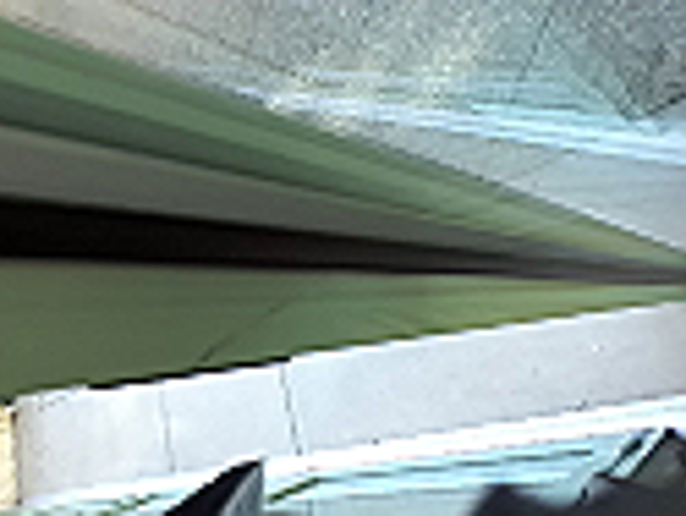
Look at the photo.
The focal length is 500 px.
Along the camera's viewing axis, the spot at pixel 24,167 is 11.8 cm out.
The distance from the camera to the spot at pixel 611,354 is 99.3 cm.
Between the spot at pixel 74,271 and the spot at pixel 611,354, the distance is 108.2 cm.
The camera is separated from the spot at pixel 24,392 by 12.0 cm.
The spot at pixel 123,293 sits 13.3 cm from the camera.
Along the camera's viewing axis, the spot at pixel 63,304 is 12.2 cm out.
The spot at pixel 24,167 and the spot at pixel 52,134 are 2.0 cm apart.
